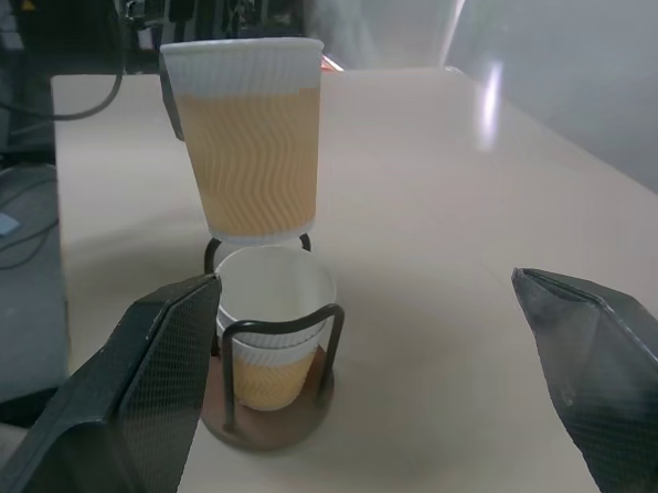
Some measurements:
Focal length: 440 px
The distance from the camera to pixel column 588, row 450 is 7.5 centimetres.
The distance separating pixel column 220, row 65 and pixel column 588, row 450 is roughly 18.0 centimetres.
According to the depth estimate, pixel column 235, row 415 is 29.3 centimetres from the camera.
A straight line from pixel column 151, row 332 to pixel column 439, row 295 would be 37.3 centimetres long.
